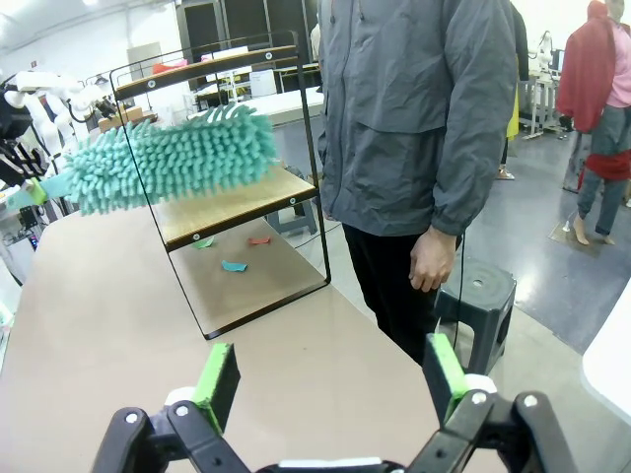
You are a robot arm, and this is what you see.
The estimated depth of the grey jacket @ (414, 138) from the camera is 53.9 cm.
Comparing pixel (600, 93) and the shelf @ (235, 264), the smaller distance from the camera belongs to the shelf @ (235, 264).
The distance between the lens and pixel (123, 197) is 40.3 cm.
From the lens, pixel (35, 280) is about 66.3 cm away.
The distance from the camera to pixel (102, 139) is 39.1 cm.
